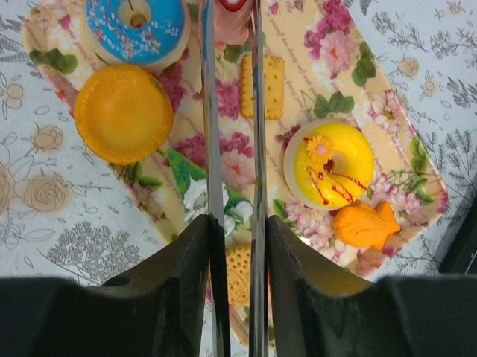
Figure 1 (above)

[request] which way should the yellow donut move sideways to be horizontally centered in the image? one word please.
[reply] right
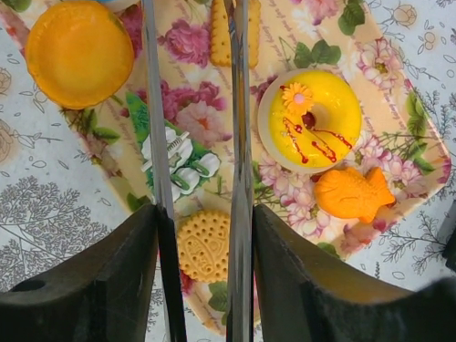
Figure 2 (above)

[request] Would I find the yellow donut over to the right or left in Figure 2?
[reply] right
